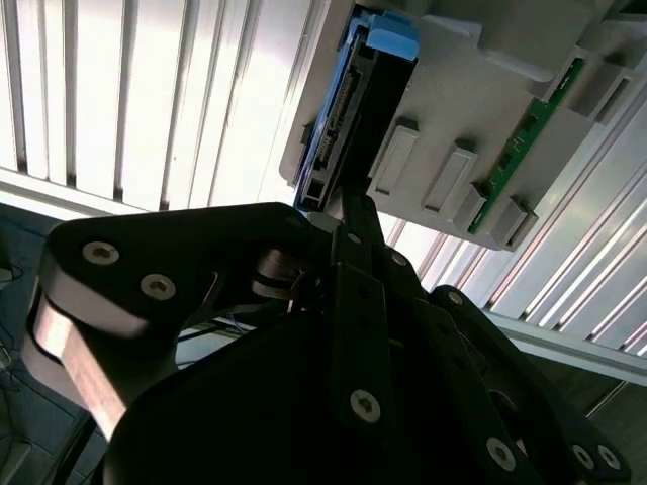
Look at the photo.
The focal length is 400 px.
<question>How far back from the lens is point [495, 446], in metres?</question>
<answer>Approx. 0.068 metres.</answer>
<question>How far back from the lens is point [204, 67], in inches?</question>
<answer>Approx. 11.2 inches.</answer>
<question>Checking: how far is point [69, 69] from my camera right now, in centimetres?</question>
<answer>Approx. 29.0 centimetres.</answer>
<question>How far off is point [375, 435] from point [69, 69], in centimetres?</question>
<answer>Approx. 33.7 centimetres.</answer>
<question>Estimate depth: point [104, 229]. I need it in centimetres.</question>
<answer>Approx. 8.4 centimetres.</answer>
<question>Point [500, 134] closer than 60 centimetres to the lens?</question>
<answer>Yes.</answer>
